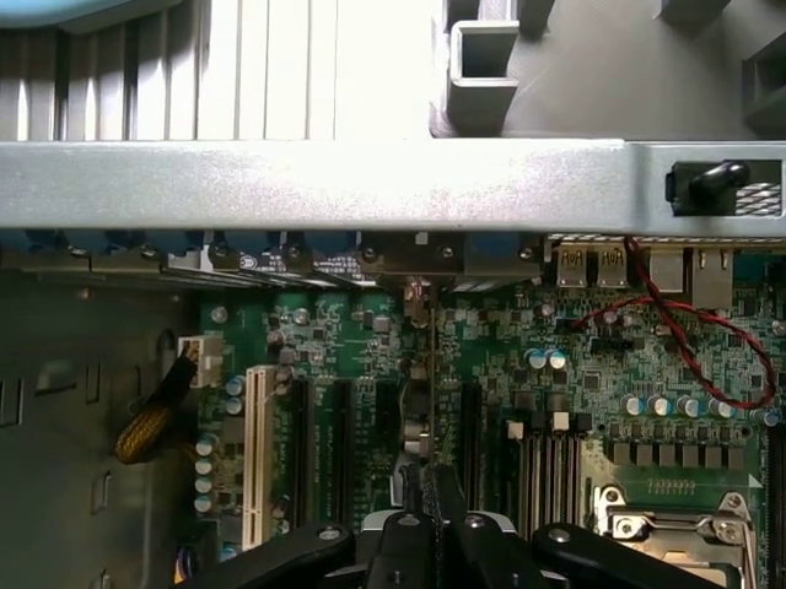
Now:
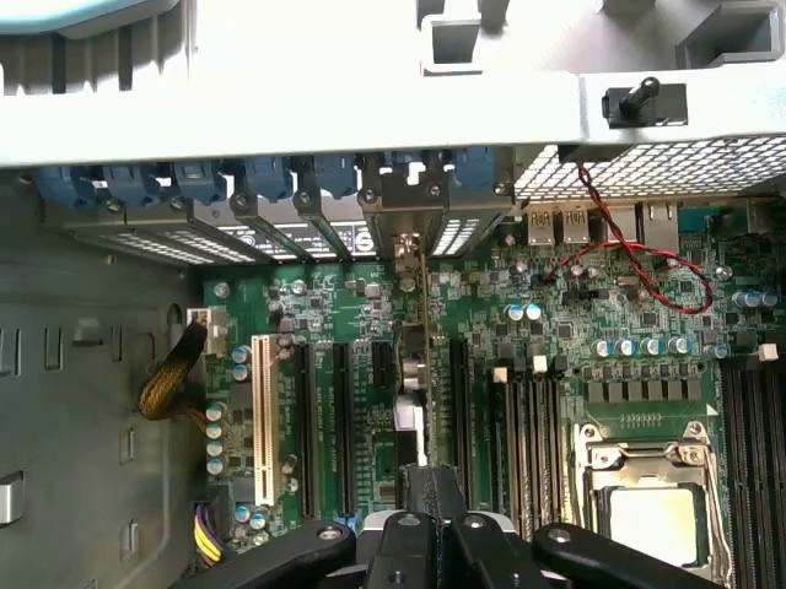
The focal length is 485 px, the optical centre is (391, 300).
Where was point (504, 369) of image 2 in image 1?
[520, 425]
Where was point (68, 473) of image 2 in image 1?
[22, 538]
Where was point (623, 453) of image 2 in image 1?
[648, 522]
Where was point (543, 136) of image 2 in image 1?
[587, 222]
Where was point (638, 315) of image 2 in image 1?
[676, 370]
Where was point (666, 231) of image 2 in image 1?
[718, 282]
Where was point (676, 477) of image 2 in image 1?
[707, 556]
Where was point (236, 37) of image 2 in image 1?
[249, 35]
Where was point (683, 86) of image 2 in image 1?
[777, 163]
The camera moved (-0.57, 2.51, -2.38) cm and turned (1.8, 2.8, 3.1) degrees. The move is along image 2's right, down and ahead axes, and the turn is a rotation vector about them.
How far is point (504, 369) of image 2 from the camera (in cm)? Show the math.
In image 1: (520, 425)
Lens distortion: small
With the camera's turn undone = (520, 425) rotated by (-1.8, -2.8, -3.1) degrees = (503, 433)
Shift in y = 433 - 369 = 64 px
Pixels from centre = 433 - 300 = 133 px
Depth = (focal length * move down - pixels from centre * move ahead) / shift = (485 * 2.51 - 133 * (-2.38)) / 64 = (1217.35 - (-316.54)) / 64 = 1533.89 / 64 = 24.0 cm
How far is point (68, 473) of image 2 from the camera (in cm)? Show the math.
In image 1: (22, 538)
Lens distortion: small
With the camera's turn undone = (22, 538) rotated by (-1.8, -2.8, -3.1) degrees = (-9, 589)
Shift in y = 589 - 473 = 116 px
Pixels from centre = 589 - 300 = 289 px
Depth = (focal length * move down - pixels from centre * move ahead) / shift = (485 * 2.51 - 289 * (-2.38)) / 116 = (1217.35 - (-687.82)) / 116 = 1905.17 / 116 = 16.4 cm
